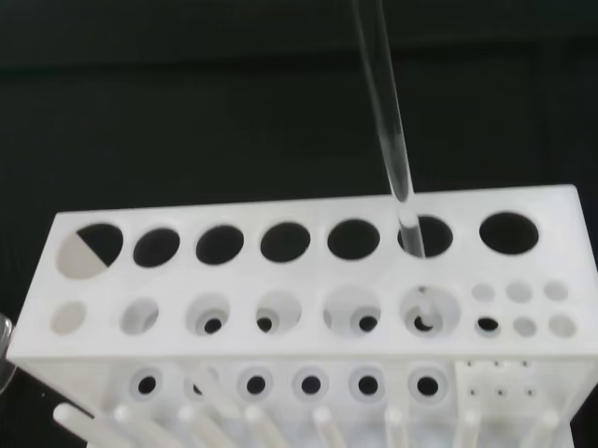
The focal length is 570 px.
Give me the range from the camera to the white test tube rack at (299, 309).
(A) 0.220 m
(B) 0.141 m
A
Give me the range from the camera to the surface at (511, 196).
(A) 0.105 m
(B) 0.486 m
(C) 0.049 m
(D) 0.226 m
D
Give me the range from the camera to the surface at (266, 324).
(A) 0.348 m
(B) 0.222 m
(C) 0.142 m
B
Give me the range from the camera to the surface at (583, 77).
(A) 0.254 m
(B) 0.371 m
B
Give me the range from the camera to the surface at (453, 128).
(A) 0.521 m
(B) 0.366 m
B
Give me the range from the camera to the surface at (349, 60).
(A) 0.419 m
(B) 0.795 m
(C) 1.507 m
A
